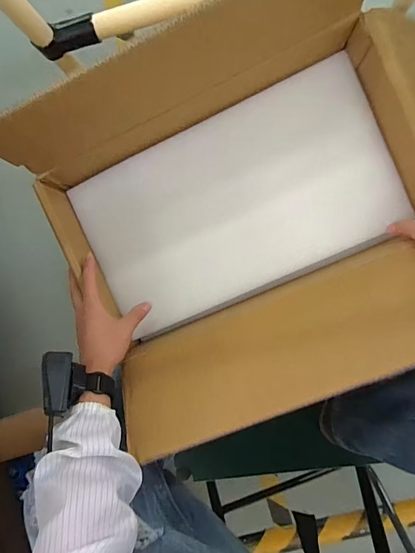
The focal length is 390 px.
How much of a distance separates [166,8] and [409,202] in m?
0.404

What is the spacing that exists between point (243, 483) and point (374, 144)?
77.3cm

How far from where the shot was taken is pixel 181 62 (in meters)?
0.432

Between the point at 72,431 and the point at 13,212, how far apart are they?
775 mm

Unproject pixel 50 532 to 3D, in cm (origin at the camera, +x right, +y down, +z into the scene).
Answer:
(-14.3, 23.4, 34.2)

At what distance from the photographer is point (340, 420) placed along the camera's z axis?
64.7cm

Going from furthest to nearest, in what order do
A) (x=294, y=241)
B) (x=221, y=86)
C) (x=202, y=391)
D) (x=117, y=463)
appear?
1. (x=294, y=241)
2. (x=221, y=86)
3. (x=202, y=391)
4. (x=117, y=463)

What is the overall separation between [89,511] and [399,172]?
0.568m

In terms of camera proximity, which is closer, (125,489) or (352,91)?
(125,489)

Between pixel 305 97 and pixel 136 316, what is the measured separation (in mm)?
393

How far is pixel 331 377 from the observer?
44.3 centimetres

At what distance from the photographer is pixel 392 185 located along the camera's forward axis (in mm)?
567

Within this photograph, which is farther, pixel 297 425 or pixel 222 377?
pixel 297 425

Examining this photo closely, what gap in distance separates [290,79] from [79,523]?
0.604 metres

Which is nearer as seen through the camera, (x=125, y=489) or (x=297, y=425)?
(x=125, y=489)

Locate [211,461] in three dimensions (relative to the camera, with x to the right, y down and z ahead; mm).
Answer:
(8, 373, 773)

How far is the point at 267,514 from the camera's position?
3.140 ft

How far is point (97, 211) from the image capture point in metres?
0.608

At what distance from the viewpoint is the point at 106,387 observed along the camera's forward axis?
18.75 inches

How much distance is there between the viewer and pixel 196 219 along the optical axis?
60.1 centimetres

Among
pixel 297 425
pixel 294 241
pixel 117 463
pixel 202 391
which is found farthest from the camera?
pixel 297 425

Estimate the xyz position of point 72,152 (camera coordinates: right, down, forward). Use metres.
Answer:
(-0.178, -0.162, 0.511)

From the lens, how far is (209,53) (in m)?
0.442
